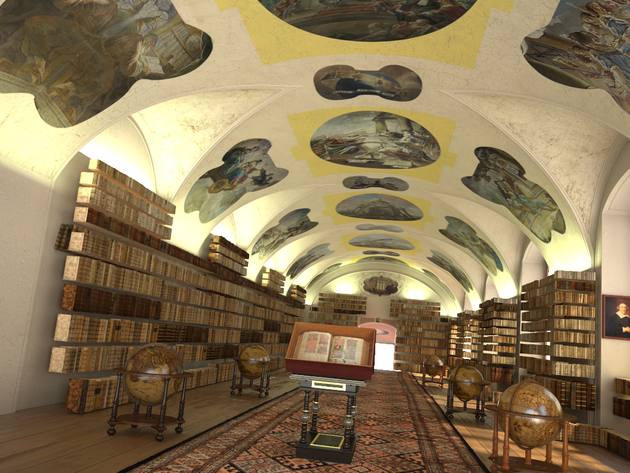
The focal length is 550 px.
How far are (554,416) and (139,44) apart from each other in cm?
882

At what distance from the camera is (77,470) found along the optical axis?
20.7ft

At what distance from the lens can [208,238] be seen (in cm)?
1908

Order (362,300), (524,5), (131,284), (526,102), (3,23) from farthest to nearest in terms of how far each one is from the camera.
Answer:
(362,300) > (131,284) > (526,102) > (524,5) > (3,23)

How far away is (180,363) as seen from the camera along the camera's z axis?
891 centimetres

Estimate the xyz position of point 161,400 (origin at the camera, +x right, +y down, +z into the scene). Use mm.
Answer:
(-2439, 2432, 8669)

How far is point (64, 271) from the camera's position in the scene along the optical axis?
1032 centimetres

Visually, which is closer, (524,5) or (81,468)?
(81,468)

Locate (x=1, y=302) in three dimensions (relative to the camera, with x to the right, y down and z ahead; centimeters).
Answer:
(-518, 90, 901)

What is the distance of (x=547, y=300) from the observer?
13.5 m

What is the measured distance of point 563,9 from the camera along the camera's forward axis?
8.04 m

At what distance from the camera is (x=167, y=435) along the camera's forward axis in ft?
28.8

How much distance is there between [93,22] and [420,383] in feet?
73.2

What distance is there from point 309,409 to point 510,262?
1120 centimetres

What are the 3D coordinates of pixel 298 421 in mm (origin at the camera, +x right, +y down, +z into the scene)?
(-335, 3576, 11212)

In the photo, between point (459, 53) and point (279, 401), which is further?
point (279, 401)

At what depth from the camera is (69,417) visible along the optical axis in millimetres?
9472

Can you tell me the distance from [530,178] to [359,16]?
21.6 ft

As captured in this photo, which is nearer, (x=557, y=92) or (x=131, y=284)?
(x=557, y=92)

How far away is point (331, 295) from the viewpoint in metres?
38.4

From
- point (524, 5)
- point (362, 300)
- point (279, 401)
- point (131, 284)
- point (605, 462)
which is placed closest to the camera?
point (524, 5)

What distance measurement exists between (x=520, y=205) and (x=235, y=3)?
33.3ft

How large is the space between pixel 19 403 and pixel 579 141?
41.2 feet
